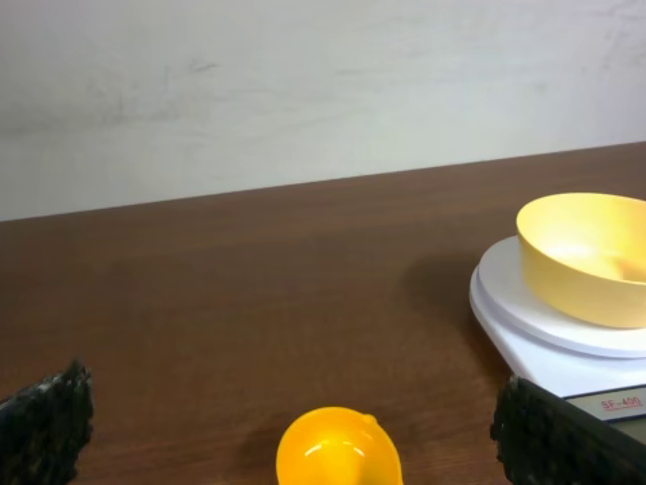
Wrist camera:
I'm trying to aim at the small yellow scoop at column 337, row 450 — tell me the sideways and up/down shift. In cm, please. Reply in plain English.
The move is 2.1 centimeters to the right and 13.7 centimeters down.
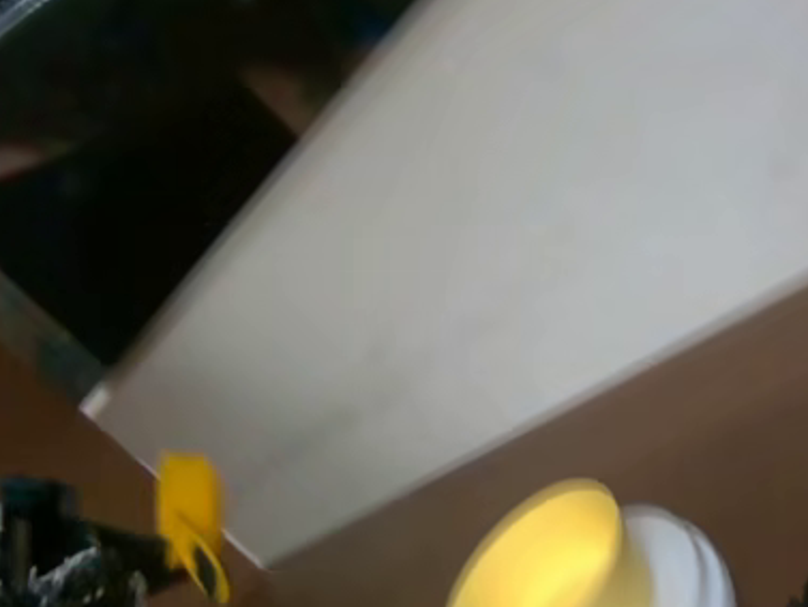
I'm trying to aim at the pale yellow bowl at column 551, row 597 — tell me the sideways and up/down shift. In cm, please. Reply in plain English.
The move is 4.5 centimeters to the right and 23.9 centimeters down.
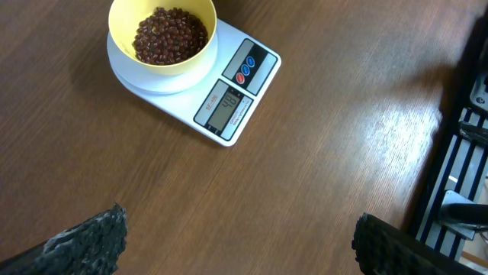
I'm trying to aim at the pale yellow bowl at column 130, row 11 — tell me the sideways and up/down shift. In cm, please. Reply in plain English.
The move is 13.8 centimeters to the left and 7.9 centimeters up.
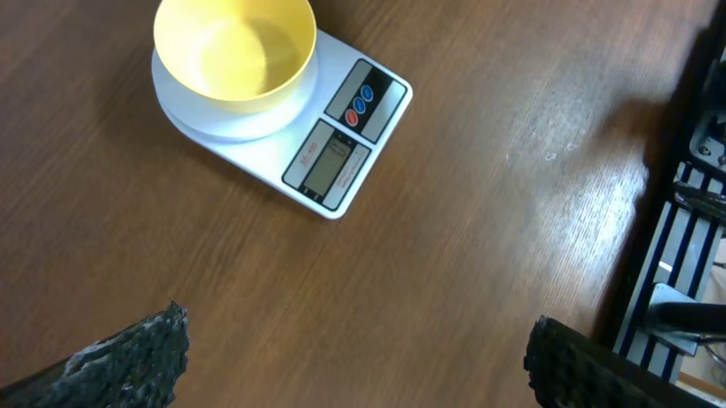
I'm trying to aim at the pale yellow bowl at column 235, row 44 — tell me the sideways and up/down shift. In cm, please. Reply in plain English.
The move is 11.1 centimeters to the left and 5.7 centimeters up.
